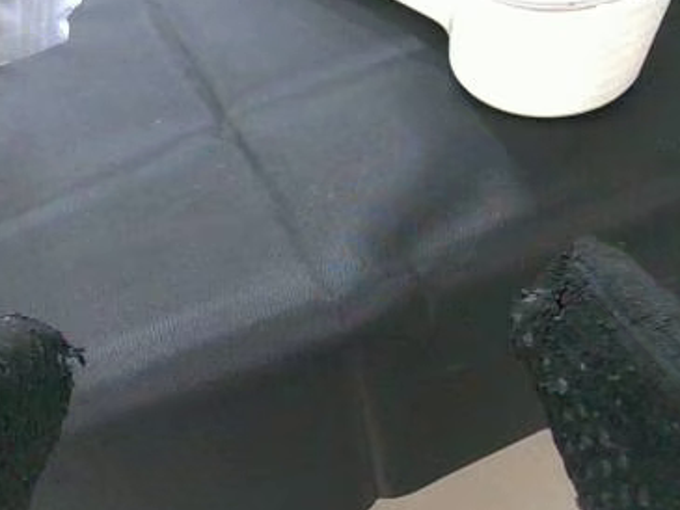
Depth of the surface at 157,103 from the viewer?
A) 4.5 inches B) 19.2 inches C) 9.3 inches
C) 9.3 inches
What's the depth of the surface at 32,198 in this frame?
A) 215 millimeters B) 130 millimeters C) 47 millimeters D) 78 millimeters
A) 215 millimeters
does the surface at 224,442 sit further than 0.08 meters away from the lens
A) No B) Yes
B) Yes
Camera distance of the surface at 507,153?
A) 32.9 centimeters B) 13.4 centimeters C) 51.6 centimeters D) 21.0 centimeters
D) 21.0 centimeters
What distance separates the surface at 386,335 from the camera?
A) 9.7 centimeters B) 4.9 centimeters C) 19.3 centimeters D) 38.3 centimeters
C) 19.3 centimeters
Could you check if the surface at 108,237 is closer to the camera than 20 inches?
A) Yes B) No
A) Yes
